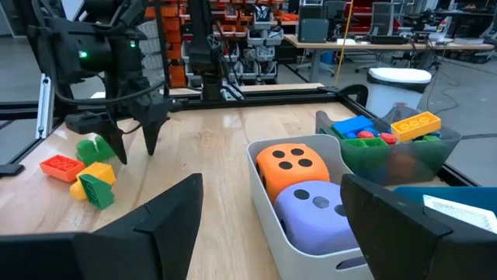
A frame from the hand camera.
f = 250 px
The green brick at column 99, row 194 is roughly 3.5 cm across.
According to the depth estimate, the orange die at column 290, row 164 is 30.8 cm from the camera.
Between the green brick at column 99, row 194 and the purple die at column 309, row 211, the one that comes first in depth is the purple die.
